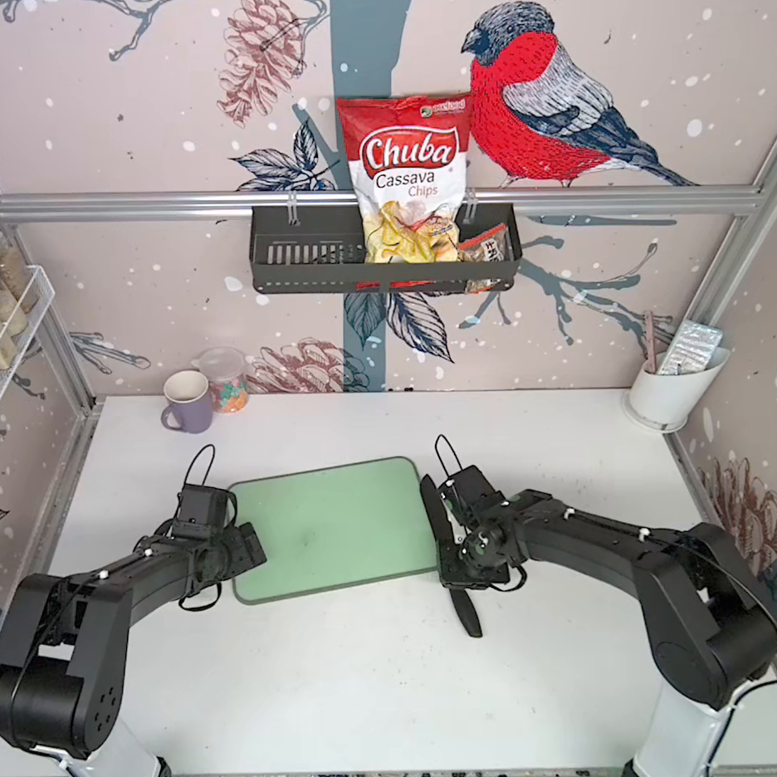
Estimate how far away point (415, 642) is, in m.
0.90
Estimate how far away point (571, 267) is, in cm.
109.6
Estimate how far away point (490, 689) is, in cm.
86.6
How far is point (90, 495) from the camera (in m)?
1.09
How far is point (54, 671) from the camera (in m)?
0.48
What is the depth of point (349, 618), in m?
0.93
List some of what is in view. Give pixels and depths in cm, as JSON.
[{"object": "small dark snack packet", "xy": [493, 246], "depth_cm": 87.0}]
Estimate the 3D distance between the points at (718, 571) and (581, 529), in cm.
12.3
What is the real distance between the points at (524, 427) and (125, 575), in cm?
84.0
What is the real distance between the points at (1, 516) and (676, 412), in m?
1.21
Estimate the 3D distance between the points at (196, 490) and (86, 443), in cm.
50.5
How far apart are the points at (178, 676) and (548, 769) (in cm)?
54.0
